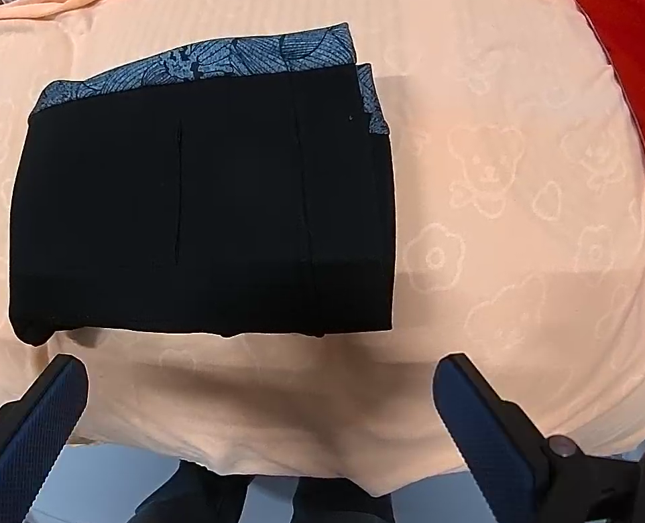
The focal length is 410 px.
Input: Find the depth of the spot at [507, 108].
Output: Estimated at 30.5 cm.
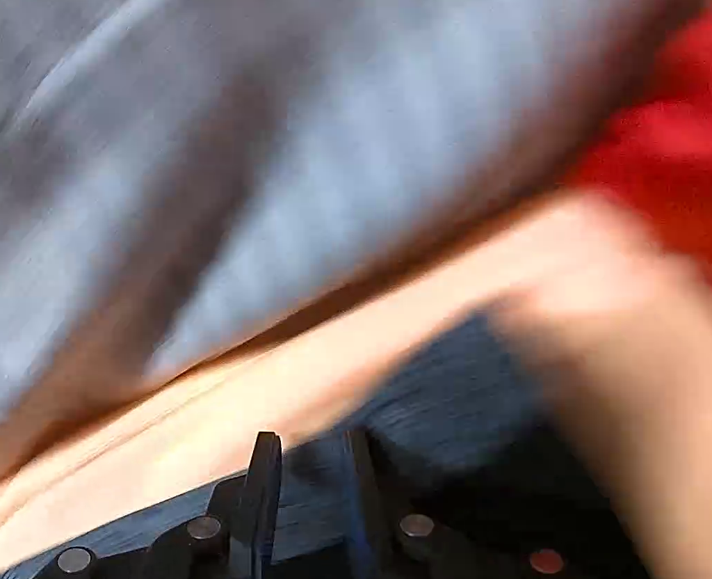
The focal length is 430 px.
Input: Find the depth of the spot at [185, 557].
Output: Estimated at 6.5 cm.
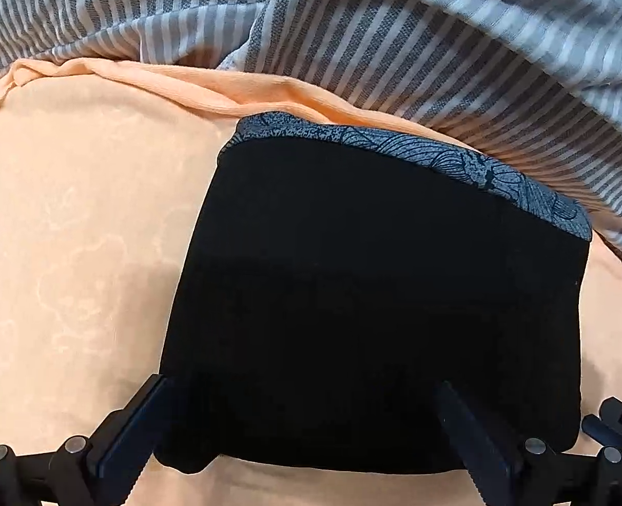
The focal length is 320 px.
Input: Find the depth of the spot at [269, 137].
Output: Estimated at 17.8 cm.
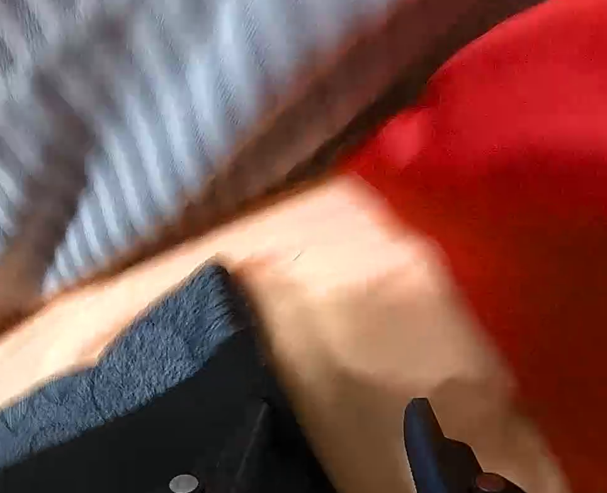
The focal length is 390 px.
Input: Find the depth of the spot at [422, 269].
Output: Estimated at 14.7 cm.
